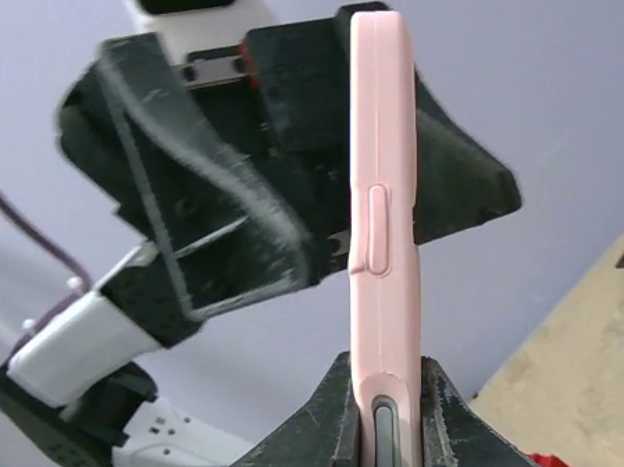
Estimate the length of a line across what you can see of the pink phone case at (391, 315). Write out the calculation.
Actual size: about 1.2 cm
Edge pixels: (352, 317), (419, 315)
Size in pixels = sqrt((419 - 352)^2 + (317 - 315)^2) = 67 px
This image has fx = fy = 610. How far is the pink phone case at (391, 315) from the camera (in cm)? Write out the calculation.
Depth = focal length * actual size / size in pixels = 610 * 1.2 / 67 = 10.9 cm
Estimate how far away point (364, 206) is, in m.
0.113
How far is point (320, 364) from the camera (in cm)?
81.8
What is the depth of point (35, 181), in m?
0.796
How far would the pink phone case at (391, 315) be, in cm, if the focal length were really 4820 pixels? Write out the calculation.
Depth = focal length * actual size / size in pixels = 4820 * 1.2 / 67 = 86.3 cm
